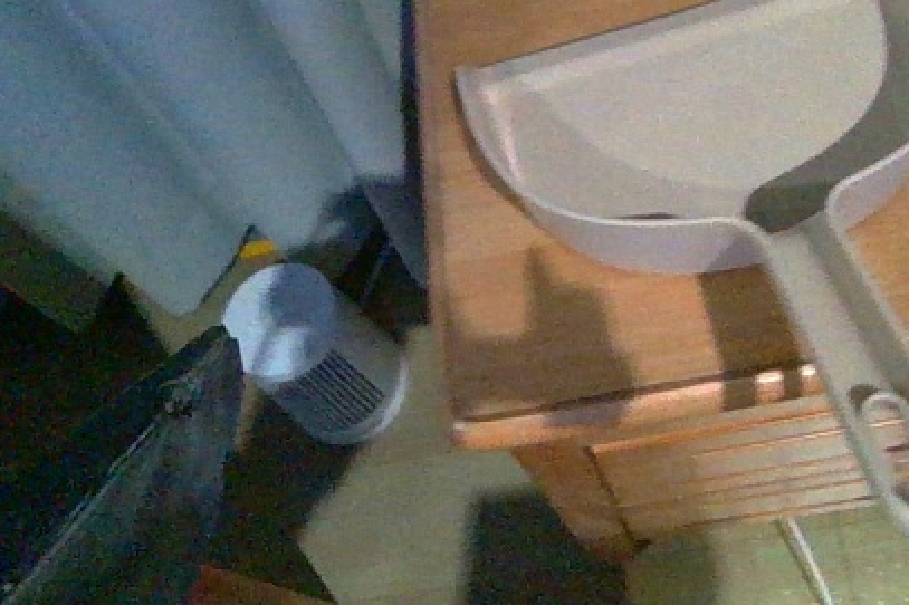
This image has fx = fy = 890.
horizontal and vertical TCP correction for the glossy beige plastic handle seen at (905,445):
right by 4 in, then down by 6 in
gripper advance to level with the dustpan:
12 in
the dustpan left/right of gripper:
right
